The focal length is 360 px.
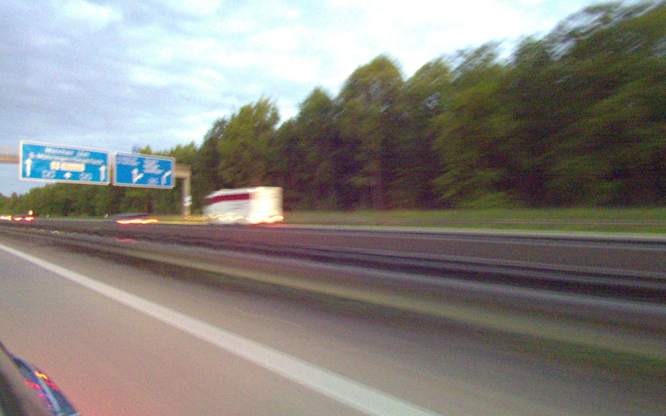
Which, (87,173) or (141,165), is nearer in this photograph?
(87,173)

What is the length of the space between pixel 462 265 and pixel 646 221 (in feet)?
87.1

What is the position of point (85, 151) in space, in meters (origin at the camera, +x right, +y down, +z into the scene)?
(-31.39, -7.02, 44.66)

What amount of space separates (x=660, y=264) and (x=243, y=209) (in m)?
36.6

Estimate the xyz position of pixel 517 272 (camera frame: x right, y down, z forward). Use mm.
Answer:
(2331, 788, 4541)

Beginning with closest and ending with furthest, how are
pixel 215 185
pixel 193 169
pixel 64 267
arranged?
pixel 64 267 → pixel 215 185 → pixel 193 169

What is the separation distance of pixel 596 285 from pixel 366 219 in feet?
114

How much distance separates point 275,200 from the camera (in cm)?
3510

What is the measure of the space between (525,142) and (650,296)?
147 feet

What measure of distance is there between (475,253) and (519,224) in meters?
27.1

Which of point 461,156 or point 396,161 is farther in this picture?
point 396,161

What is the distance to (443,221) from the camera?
1226 inches

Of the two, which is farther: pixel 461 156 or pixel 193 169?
pixel 193 169

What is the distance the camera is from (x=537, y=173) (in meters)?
42.7

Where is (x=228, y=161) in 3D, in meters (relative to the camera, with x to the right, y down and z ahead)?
(-18.78, -8.09, 63.60)

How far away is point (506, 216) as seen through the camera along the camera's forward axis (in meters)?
30.1

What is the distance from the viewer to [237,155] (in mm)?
60361

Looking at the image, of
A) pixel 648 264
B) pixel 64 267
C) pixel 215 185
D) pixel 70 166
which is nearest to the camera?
pixel 648 264

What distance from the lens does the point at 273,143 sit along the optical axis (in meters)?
61.5

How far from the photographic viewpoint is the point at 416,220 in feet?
115

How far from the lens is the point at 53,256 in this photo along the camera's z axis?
12.6 metres

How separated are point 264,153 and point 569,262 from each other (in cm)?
5903

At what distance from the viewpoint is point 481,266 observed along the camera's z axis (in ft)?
16.1
